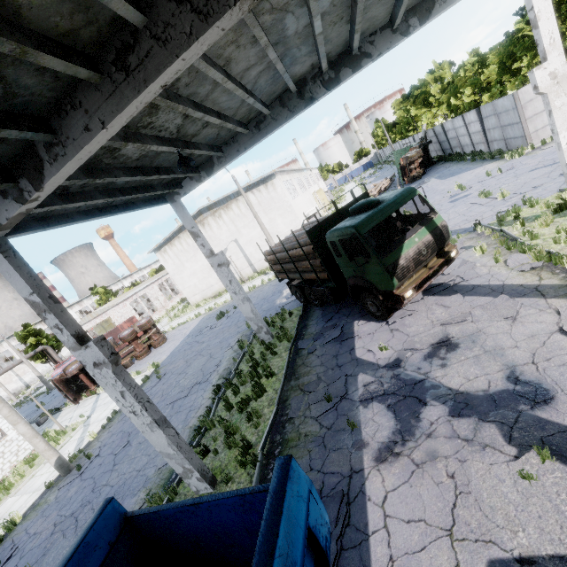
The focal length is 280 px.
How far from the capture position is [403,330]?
29.4 ft

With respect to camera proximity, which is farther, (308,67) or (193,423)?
(193,423)

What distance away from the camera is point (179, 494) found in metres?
7.86

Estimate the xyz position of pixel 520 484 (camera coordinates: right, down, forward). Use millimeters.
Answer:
(3530, 2989, 4223)

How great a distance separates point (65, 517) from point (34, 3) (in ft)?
45.5

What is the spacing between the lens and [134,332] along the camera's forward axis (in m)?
24.2

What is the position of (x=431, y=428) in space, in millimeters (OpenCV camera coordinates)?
(3004, 2932, 5738)

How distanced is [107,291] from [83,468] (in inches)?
1925

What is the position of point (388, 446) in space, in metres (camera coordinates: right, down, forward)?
(2.18, 3.38, 5.89)

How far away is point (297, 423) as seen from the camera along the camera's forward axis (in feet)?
25.9

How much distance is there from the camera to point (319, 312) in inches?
538

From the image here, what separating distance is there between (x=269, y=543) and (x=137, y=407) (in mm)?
5689

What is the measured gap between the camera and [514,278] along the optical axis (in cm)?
840

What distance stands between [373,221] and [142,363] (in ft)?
73.2

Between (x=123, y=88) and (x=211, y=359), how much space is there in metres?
13.8

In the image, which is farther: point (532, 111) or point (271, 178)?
point (271, 178)

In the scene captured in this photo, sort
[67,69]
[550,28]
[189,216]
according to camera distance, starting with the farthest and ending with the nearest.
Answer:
1. [189,216]
2. [550,28]
3. [67,69]

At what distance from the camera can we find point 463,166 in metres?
24.4

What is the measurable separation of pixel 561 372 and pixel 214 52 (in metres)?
9.11

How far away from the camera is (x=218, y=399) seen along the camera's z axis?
36.8 feet

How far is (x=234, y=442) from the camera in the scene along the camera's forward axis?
27.1 feet

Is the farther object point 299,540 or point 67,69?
point 67,69

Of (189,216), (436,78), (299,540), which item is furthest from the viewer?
(436,78)
